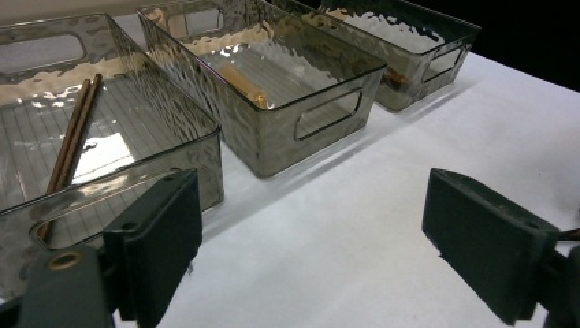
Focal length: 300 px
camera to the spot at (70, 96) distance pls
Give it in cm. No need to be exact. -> 34 centimeters.
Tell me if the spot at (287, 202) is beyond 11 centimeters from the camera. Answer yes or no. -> Yes.
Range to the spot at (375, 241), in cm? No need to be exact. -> 23 centimeters.
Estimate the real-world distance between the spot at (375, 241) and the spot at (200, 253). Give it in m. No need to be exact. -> 0.13 meters.
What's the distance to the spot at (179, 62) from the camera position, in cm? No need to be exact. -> 31 centimeters.
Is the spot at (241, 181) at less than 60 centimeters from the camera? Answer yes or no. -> Yes.
